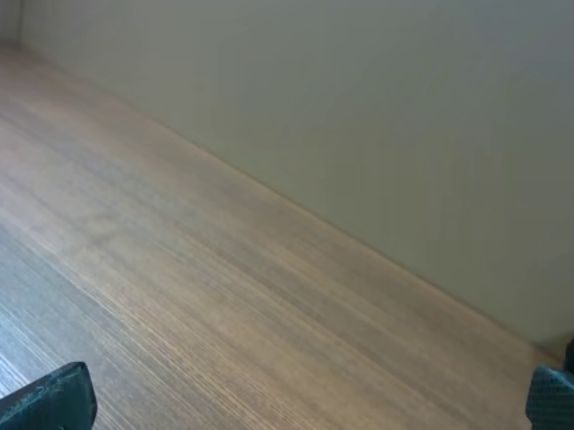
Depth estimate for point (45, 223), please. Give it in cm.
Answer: Depth: 44.5 centimetres.
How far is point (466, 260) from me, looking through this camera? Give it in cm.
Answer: Around 58.6 centimetres.
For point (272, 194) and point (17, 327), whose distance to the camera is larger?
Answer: Point (272, 194) sits farther back.
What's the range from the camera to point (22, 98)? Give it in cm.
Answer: Somewhere near 70.4 centimetres.
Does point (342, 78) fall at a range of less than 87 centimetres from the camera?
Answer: Yes.
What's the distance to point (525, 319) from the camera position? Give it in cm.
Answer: Depth: 56.2 centimetres.
